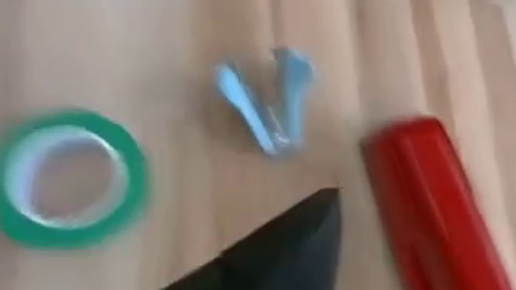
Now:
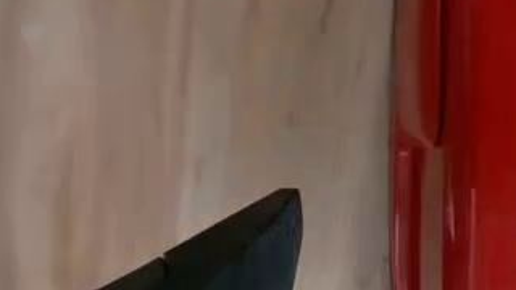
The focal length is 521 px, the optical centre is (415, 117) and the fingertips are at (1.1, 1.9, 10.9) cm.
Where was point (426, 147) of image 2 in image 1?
[417, 239]
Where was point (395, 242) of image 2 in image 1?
out of view
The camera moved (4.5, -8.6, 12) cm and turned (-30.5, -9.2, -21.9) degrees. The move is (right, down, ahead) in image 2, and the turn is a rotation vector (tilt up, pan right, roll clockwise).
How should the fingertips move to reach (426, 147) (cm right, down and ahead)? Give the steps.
Same point in image 1: (417, 239)
Lens distortion: small
Without the rotation = (417, 239) rotated by (30.5, 9.2, 21.9) degrees = (510, -31)
Disparity in y = -31 − 147 = -178 px
Pixels from centre = -31 − 117 = -148 px
Depth = (focal length × move down − pixels from centre × move ahead) / disparity = (521 × (-8.6) − (-148) × 12) / (-178) = (-4480.6 − (-1776)) / (-178) = -2704.6 / (-178) = 15.2 cm
Right of the camera = (x − centre x) × depth / focal length = (426 − 415) × 15.2 / 521 = 0.3 cm
Down from the camera = (y − centre y) × depth / focal length = (147 − 117) × 15.2 / 521 = 0.9 cm
From the fingertips = (right, down, depth) − fingertips = (0.3, 0.9, 15.2) − (1.1, 1.9, 10.9) = (-0.8, -1.0, 4.3) cm
Would the fingertips close on that exact spot? no
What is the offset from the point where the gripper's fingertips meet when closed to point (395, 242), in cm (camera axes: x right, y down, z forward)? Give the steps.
Same point in image 1: out of view, so can't triangulate
Estimated depth ≈ 18.9 cm
Right of the camera = (x − centre x) × depth / focal length = (395 − 415) × 18.9 / 521 = -0.7 cm
Down from the camera = (y − centre y) × depth / focal length = (242 − 117) × 18.9 / 521 = 4.5 cm
From the fingertips = (right, down, depth) − fingertips = (-0.7, 4.5, 18.9) − (1.1, 1.9, 10.9) = (-1.8, 2.6, 8.0) cm
Would the fingertips close on that exact spot? no
